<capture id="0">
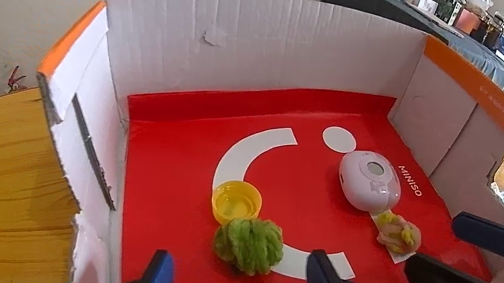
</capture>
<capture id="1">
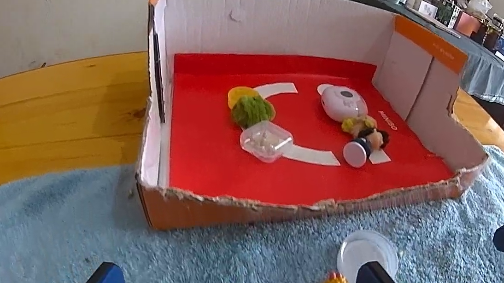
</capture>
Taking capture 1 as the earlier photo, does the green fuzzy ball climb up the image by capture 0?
no

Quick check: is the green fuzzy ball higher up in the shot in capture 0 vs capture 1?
no

